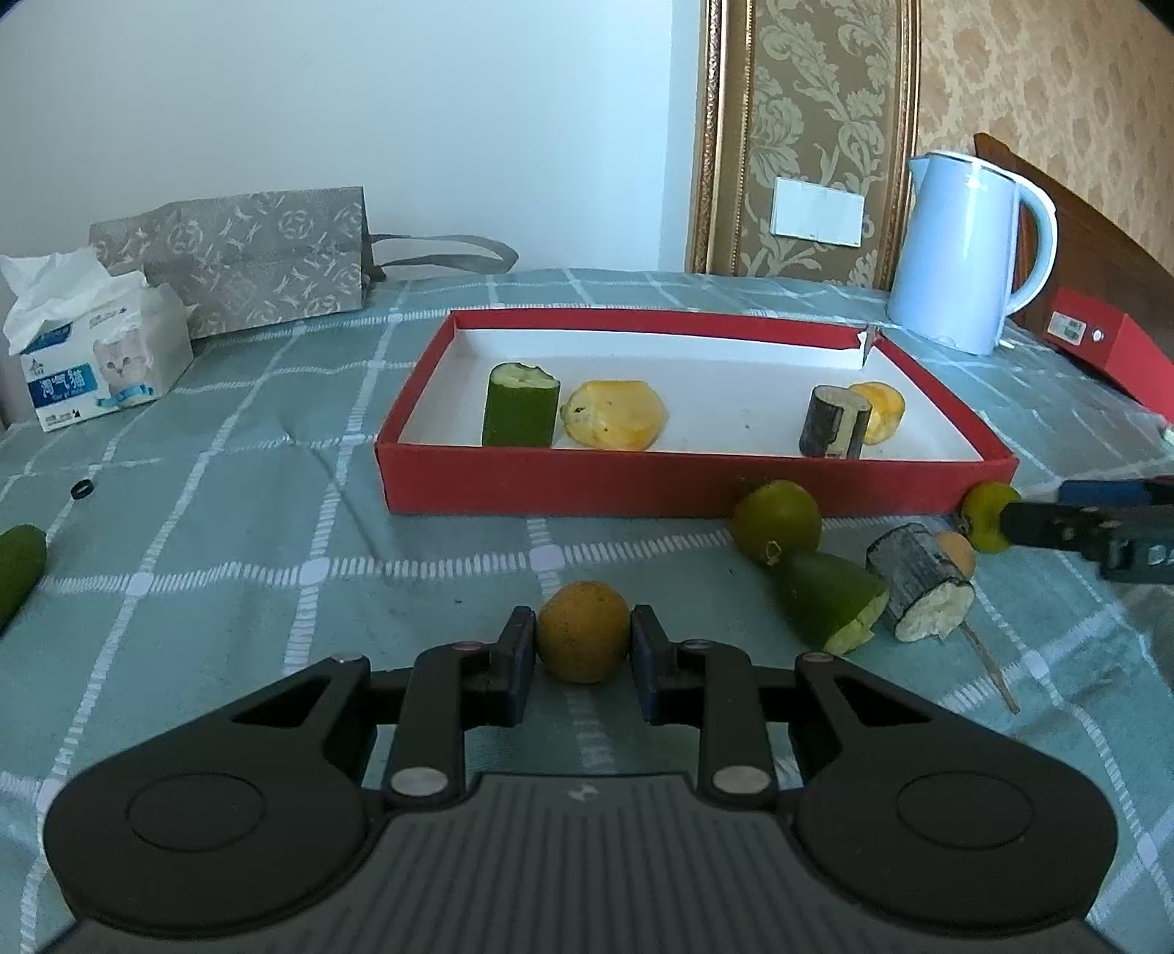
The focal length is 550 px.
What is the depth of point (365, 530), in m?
0.214
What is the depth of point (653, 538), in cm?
22.2
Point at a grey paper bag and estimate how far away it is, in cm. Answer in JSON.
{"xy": [243, 265], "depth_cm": 39.8}
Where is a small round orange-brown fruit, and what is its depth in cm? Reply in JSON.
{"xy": [584, 632], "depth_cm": 13.8}
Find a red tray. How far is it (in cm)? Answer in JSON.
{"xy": [690, 485], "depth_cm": 22.0}
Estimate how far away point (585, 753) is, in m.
0.140
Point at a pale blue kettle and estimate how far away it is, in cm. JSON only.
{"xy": [962, 257], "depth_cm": 47.7}
